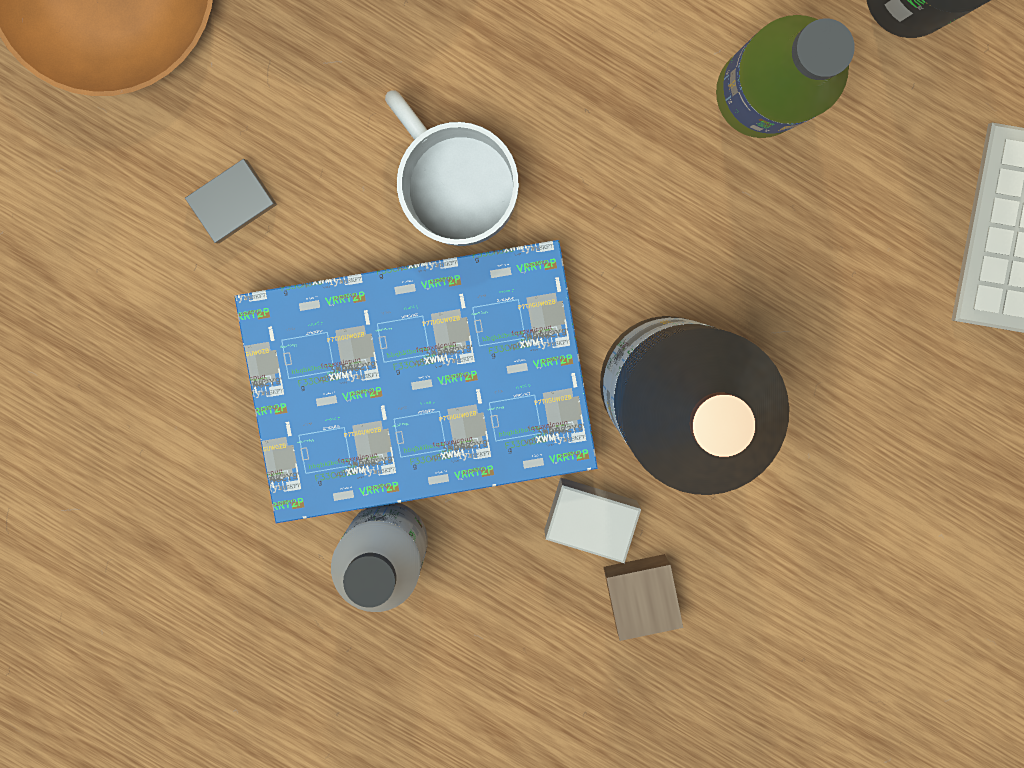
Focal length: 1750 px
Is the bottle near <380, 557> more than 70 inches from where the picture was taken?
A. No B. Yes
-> A
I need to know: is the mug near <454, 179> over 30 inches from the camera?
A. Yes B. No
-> A
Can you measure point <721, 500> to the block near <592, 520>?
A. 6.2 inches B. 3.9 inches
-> B
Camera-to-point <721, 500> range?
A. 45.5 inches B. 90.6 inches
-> A
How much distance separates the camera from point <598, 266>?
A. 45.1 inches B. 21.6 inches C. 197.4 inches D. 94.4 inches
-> A
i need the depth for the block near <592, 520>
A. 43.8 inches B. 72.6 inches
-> A
